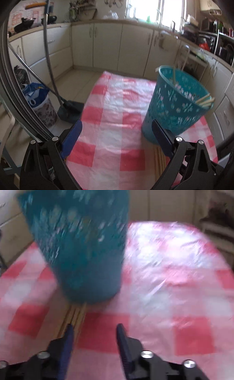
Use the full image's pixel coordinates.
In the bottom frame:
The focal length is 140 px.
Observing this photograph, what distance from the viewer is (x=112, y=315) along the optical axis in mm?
180

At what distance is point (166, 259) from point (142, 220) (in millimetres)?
1099

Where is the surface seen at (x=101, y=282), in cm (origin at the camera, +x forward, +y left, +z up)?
(16.9, 1.9, 0.3)

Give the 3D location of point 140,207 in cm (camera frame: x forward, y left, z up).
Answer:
(111.8, -22.5, 67.1)

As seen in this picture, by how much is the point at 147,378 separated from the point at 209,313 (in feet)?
0.51

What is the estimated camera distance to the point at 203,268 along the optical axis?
0.795 ft

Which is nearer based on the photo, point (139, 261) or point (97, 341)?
point (97, 341)

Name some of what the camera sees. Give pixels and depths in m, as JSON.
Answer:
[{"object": "loose chopsticks", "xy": [74, 316], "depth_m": 0.178}, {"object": "blurred basket", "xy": [85, 242], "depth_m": 0.124}]

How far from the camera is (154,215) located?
114.7 cm

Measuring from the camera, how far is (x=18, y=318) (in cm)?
17.2

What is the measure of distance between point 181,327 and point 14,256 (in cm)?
142.9

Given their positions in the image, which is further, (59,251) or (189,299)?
(189,299)

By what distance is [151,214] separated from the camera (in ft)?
3.75

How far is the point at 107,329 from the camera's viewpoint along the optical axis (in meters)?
0.17

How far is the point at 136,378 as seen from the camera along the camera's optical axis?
0.06m

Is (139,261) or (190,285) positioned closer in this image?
(190,285)

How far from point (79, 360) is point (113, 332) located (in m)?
0.05

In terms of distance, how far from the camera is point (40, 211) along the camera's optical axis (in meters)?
0.10
